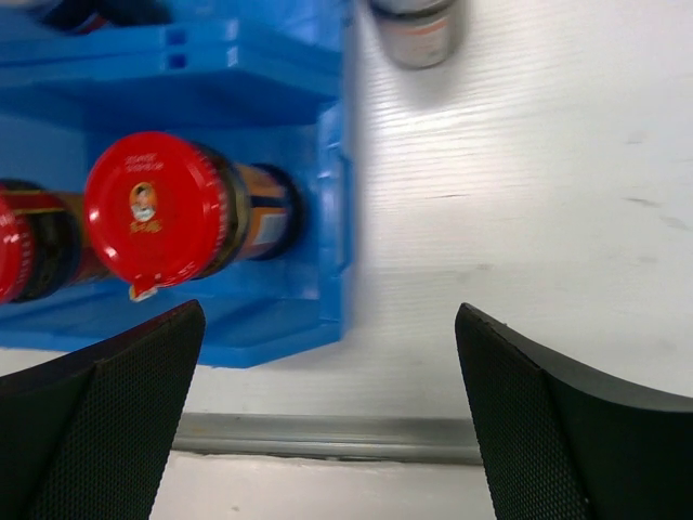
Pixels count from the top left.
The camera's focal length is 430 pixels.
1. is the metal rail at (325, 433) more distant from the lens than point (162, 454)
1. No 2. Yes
2
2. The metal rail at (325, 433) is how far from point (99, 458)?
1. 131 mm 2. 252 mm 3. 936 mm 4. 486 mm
2
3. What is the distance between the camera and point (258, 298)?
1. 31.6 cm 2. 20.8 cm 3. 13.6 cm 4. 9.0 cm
1
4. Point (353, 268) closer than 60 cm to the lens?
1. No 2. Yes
2
